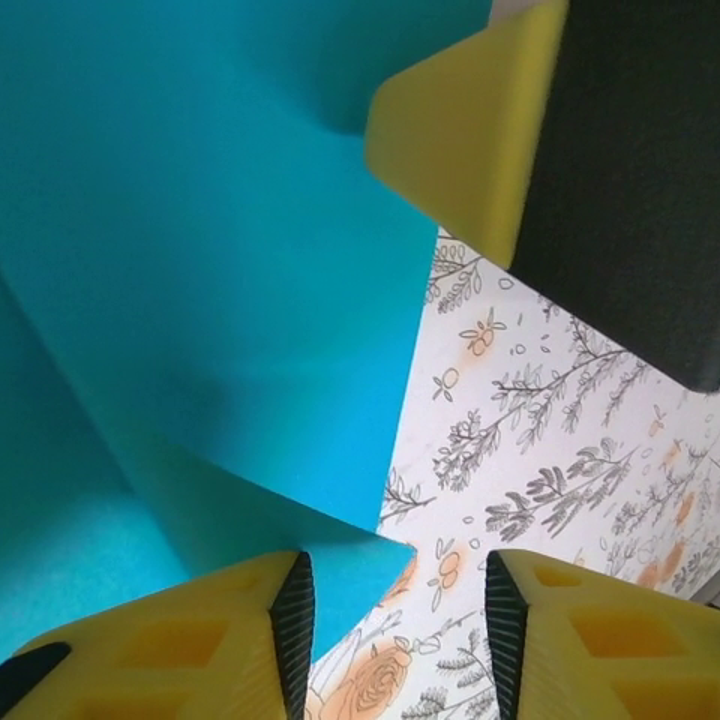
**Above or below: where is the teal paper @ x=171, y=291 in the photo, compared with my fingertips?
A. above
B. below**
A

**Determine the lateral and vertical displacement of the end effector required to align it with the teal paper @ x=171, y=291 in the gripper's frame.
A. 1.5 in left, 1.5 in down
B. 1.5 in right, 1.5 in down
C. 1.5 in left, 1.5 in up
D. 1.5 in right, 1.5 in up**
C

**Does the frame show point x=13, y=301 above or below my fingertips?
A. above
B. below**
A

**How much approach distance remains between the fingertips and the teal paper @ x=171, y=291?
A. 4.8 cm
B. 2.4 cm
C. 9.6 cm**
B

